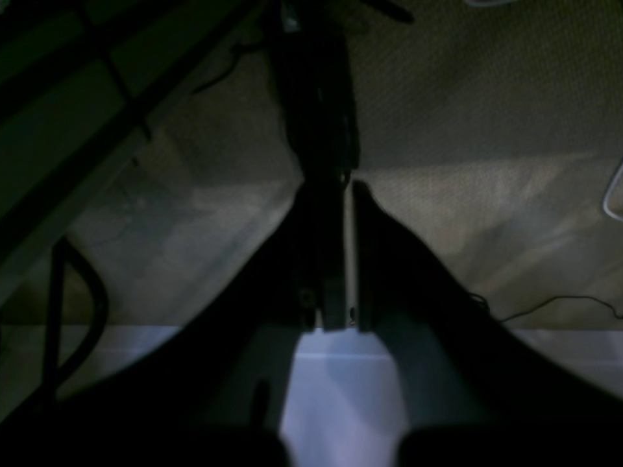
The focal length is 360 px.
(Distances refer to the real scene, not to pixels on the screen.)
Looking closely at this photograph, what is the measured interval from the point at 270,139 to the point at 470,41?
1.192 feet

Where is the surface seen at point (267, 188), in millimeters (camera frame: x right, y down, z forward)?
(-89, -93, 752)

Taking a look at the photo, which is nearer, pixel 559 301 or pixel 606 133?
pixel 606 133

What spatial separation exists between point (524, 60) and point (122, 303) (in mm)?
1255

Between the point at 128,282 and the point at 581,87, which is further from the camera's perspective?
the point at 128,282

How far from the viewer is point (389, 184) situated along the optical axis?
27.35 inches

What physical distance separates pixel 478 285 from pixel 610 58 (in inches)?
22.26

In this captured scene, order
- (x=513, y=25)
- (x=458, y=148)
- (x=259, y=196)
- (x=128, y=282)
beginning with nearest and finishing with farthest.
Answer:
(x=513, y=25) → (x=458, y=148) → (x=259, y=196) → (x=128, y=282)

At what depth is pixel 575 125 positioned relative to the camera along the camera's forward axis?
54.5cm

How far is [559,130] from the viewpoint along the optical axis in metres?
0.555

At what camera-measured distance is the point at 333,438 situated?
0.959 meters

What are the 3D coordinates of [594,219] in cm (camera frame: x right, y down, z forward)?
(58.3, -2.9, 67.6)

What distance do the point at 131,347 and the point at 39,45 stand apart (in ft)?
4.468

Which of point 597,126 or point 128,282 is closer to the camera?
point 597,126

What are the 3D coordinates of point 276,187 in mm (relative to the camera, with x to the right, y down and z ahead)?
(-70, -95, 748)

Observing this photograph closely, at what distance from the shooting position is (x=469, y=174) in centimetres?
64.7

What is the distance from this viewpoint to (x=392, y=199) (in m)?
0.721

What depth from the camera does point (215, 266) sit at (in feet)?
3.238

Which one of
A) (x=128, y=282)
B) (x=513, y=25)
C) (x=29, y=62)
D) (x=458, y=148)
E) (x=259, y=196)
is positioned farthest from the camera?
(x=128, y=282)

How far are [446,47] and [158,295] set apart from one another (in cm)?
102.9

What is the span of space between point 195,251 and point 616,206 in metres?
0.955

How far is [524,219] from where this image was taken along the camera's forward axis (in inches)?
27.75

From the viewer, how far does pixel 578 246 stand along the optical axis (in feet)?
2.404
